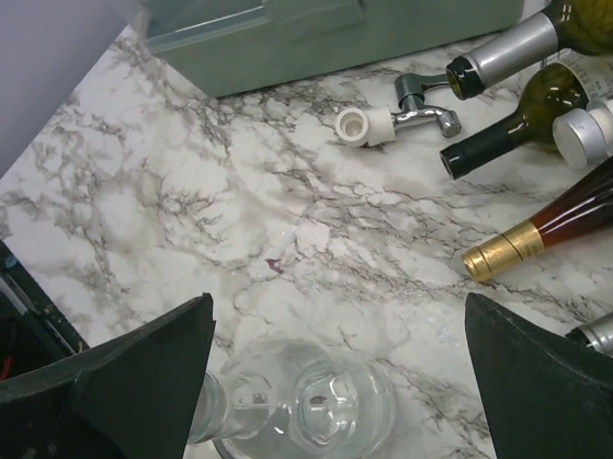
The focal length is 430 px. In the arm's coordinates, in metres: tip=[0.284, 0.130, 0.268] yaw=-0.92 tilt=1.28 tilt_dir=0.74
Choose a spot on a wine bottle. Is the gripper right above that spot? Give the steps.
Wine bottle: at (593, 19)
Going straight down, the gripper lands at: (437, 379)
Gap right in the picture ≈ 0.137 m
Gap up in the picture ≈ 0.196 m
Picture right, in the arm's axes = (cos(yaw), sin(yaw)) = (cos(-0.92), sin(-0.92)) = (0.606, -0.796)
Picture up, in the arm's axes = (-sin(yaw), cos(yaw)) = (0.796, 0.606)
Move = gap right × picture right + gap up × picture up = 0.137 × (0.606, -0.796) + 0.196 × (0.796, 0.606) = (0.239, 0.010) m
Target = tip + move = (0.284, 0.130) + (0.239, 0.010) = (0.523, 0.140) m
Distance to move = √(0.239² + 0.010²) = 0.239 m
Lined up (within 0.02 m)? 0.239 ≥ 0.02, so no
